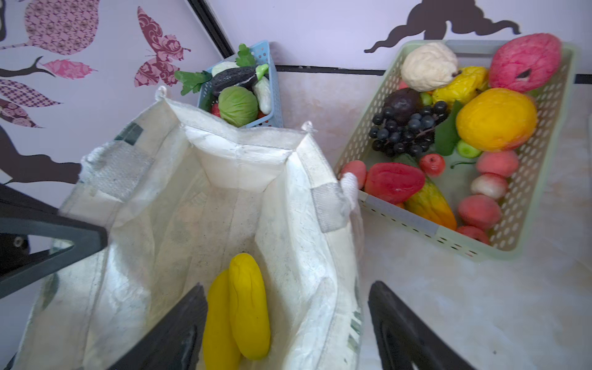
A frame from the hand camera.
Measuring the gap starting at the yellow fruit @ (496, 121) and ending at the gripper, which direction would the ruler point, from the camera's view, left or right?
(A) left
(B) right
(A)

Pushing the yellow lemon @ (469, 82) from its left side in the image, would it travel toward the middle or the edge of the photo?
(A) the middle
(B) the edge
(B)

